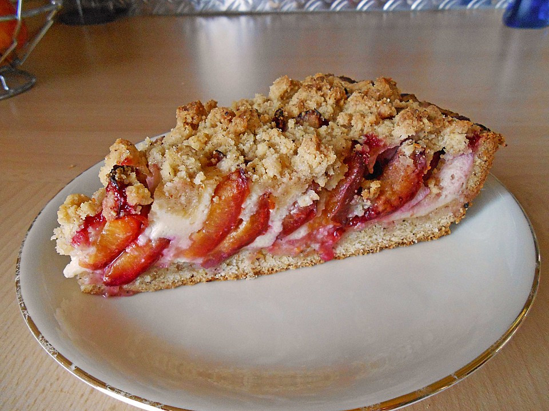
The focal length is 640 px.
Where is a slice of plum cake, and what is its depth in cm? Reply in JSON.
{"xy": [273, 187], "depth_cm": 17.4}
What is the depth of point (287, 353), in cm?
15.9
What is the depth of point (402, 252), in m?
0.191
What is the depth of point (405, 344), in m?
0.159
